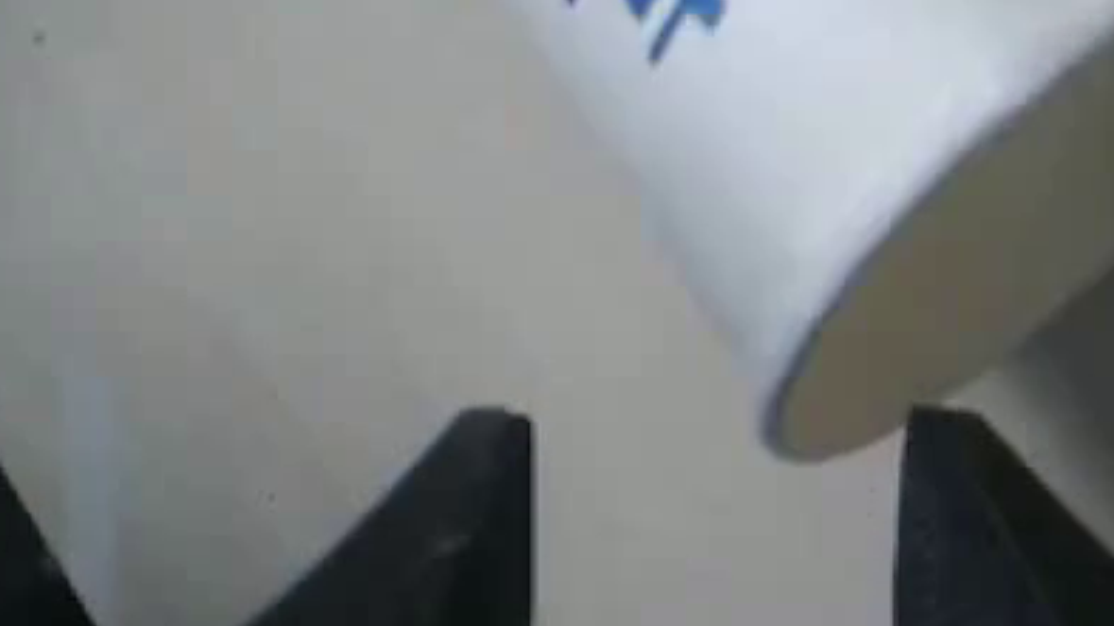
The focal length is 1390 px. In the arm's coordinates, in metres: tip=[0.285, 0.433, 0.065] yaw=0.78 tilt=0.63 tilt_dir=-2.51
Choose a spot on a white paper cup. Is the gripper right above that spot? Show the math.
White paper cup: pixel (911, 26)
Spot straight below the gripper: (1065, 263)
Gap right in the picture ≈ 0.015 m (measured parallel to the ground, though from here the point appears left of the landing spot)
Gap up in the picture ≈ 0.044 m
Picture right, in the arm's axes = (cos(yaw), sin(yaw)) = (cos(0.78), sin(0.78)) = (0.711, 0.703)
Picture up, in the arm's axes = (-sin(yaw), cos(yaw)) = (-0.703, 0.711)
Move = gap right · picture right + gap up · picture up = 0.015 · (0.711, 0.703) + 0.044 · (-0.703, 0.711) = (-0.020, 0.042) m
Target = tip + move = (0.285, 0.433) + (-0.020, 0.042) = (0.265, 0.475) m
Length of the move = √((-0.020)² + 0.042²) = 0.047 m
Lined up (within 0.02 m)? 0.047 ≥ 0.02, so no
